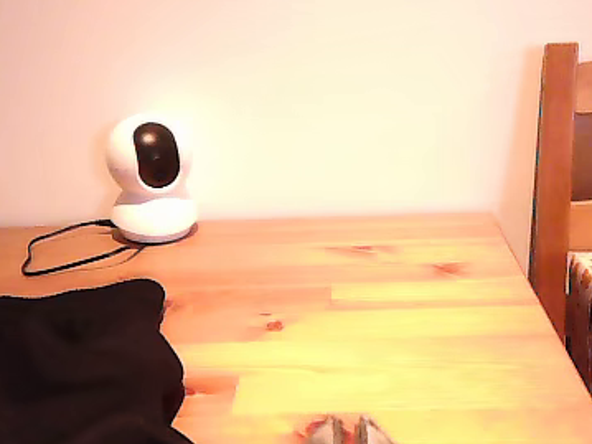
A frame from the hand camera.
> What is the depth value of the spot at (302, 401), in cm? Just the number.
47.3
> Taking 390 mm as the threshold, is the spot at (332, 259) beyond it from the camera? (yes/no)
Yes.
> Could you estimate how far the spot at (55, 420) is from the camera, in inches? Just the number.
17.2
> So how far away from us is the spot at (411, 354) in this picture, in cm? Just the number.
52.6
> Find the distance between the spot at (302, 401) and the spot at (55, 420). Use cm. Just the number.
14.8
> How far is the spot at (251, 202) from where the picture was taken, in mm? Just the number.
808
